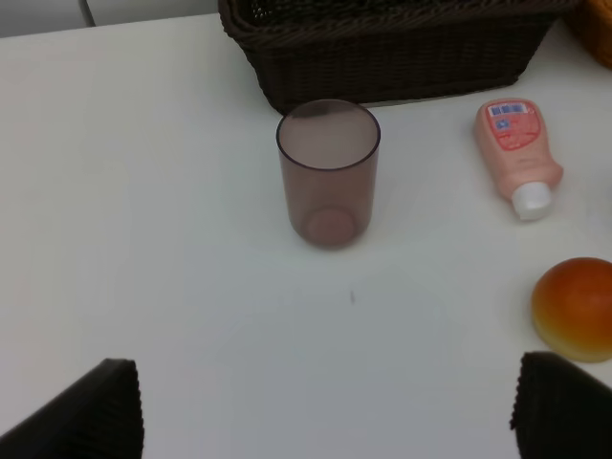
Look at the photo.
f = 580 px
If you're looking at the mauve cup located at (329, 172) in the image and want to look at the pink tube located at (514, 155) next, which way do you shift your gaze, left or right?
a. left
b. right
b.
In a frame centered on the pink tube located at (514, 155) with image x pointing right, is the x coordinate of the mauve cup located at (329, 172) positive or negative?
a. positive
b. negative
b.
